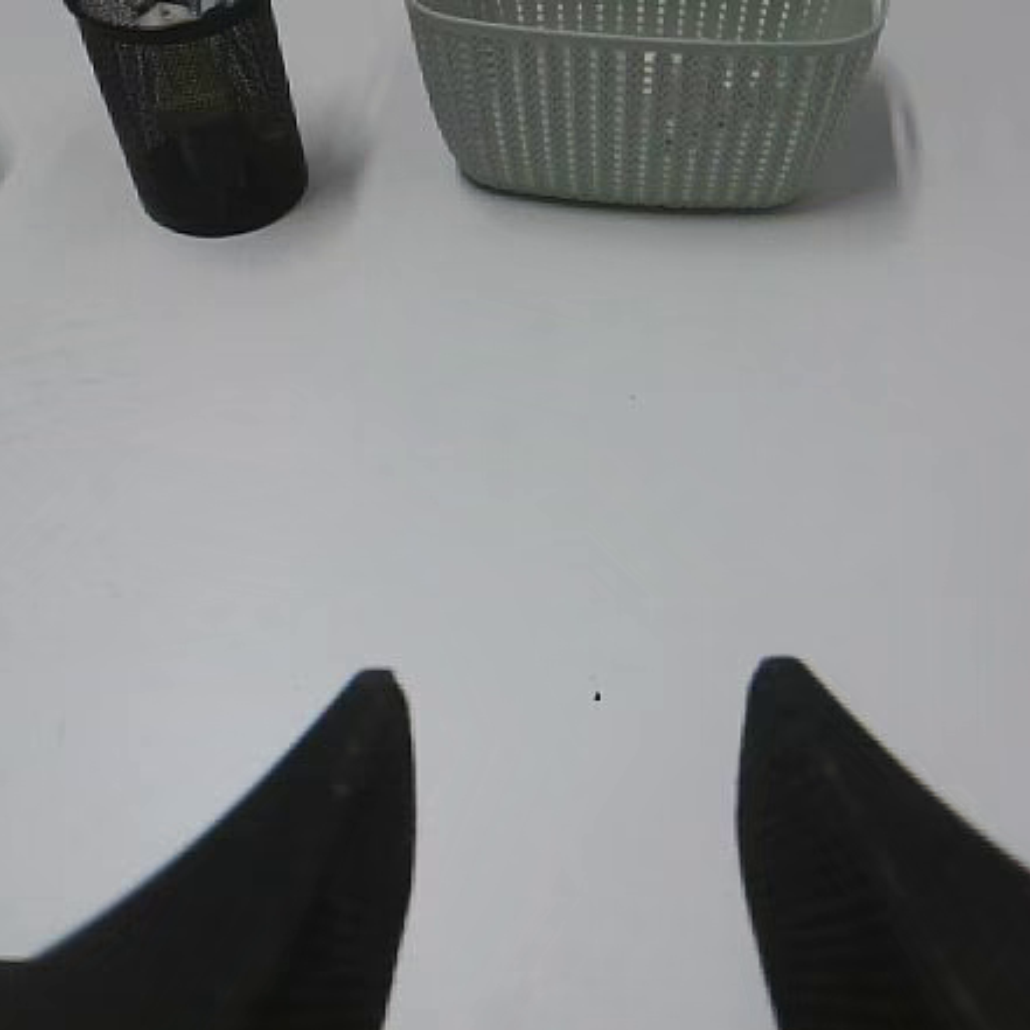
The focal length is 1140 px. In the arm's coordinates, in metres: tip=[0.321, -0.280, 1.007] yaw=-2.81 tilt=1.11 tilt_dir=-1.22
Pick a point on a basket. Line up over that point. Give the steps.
Basket: pixel (648, 96)
Going straight down, the gripper lands: below the image
Error right in the image ≈ 0.027 m
Error up in the image ≈ 0.379 m
Image right, in the arm's axes = (cos(yaw), sin(yaw)) = (cos(-2.81), sin(-2.81)) = (-0.946, -0.326)
Image up, in the arm's axes = (-sin(yaw), cos(yaw)) = (0.326, -0.946)
Move = error right · image right + error up · image up = 0.027 · (-0.946, -0.326) + 0.379 · (0.326, -0.946) = (0.098, -0.367) m
Target = tip + move = (0.321, -0.280) + (0.098, -0.367) = (0.419, -0.647) m
Length of the move = √(0.098² + (-0.367)²) = 0.380 m
Lined up before the move (within 0.02 m)? 0.380 ≥ 0.02, so no
